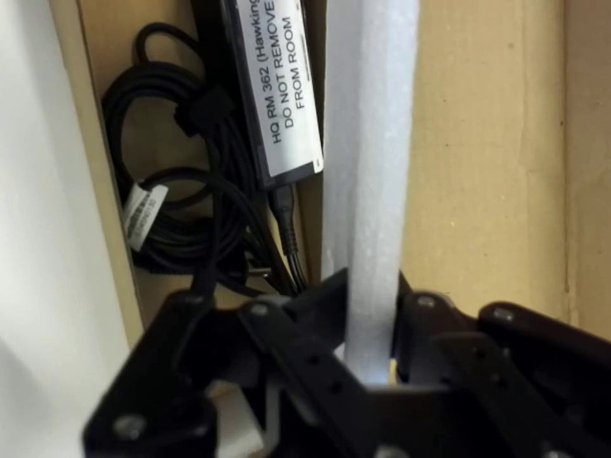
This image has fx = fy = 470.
- the camera and the white foam located at (387,146) less than 60 mm apart?
= no
- How far away does the spot at pixel (100,59) sit from the point where this was shot? [mm]
= 208
- Please estimate how far the spot at pixel (454,339) lies from the white foam located at (387,146). [mm]
= 47
- What's the camera depth reading for the labelled black adapter located at (275,95)? [mm]
= 214
- Depth of the spot at pixel (76,358) from the viewer? [mm]
= 212
- How distant is the spot at pixel (155,25) from the labelled black adapter located at (275,95)? [mm]
= 68
